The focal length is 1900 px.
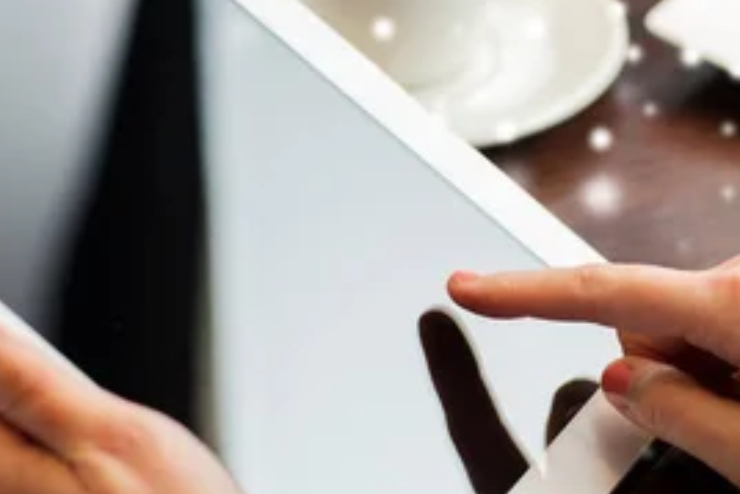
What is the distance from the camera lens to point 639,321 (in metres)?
0.76

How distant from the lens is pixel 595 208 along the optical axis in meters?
0.88

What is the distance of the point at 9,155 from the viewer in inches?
30.2

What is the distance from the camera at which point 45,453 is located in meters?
0.70

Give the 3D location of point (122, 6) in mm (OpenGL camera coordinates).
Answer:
(-105, 103, -832)

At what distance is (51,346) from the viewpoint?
72cm

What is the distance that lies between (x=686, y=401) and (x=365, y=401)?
13 cm

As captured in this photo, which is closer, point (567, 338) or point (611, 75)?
point (567, 338)

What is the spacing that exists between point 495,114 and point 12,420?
1.03 feet

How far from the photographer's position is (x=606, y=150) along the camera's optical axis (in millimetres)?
917

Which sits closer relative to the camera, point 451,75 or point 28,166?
point 28,166

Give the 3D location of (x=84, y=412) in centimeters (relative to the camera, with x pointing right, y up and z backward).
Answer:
(-10, -6, -69)

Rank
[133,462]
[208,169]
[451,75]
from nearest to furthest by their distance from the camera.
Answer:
[133,462] → [208,169] → [451,75]

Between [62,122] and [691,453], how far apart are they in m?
0.29

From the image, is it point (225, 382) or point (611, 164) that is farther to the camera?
point (611, 164)

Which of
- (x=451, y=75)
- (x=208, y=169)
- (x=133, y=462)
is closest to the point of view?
(x=133, y=462)

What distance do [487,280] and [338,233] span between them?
0.07m

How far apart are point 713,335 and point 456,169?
0.14 m

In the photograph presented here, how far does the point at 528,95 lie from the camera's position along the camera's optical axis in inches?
37.2

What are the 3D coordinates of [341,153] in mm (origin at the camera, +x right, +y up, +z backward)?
(-12, 41, -830)

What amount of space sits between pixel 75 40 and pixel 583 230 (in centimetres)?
24

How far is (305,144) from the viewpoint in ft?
2.72

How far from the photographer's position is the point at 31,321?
73cm
